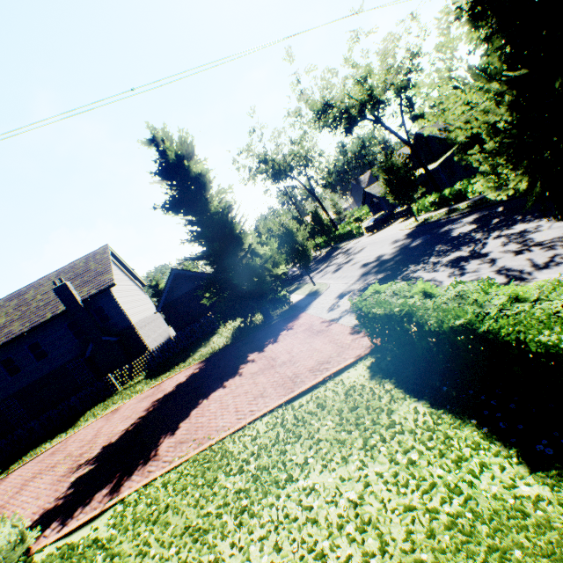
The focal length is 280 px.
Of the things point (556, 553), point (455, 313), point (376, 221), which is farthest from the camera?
point (376, 221)

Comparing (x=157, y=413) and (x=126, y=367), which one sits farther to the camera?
(x=126, y=367)

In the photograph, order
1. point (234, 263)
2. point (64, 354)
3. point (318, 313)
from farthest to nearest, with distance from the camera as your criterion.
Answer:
point (64, 354), point (234, 263), point (318, 313)

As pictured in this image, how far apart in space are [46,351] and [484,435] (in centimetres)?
2712

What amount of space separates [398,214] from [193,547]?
31509 millimetres

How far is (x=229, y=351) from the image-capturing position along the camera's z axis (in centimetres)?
1641

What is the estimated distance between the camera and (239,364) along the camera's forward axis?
13.2m

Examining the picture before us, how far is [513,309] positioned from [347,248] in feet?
98.0

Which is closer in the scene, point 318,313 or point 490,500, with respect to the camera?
point 490,500

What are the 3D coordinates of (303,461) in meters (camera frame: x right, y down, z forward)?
(0.43, 3.44, 5.39)

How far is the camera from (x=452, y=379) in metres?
5.78

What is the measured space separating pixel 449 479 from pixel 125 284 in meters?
28.7

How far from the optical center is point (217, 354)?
16.8 m

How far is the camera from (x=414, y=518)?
3.65m

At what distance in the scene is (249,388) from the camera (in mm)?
10047

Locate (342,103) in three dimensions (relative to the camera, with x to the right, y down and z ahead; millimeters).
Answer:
(5267, -15346, 24250)

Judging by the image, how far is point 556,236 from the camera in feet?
30.2

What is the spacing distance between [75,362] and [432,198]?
32407mm

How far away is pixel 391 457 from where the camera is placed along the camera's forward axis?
15.2ft

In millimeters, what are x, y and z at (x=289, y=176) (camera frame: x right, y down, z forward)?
(1424, -17913, 47969)

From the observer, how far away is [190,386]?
13164mm

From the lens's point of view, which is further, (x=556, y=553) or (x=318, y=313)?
(x=318, y=313)

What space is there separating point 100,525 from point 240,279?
12.5m
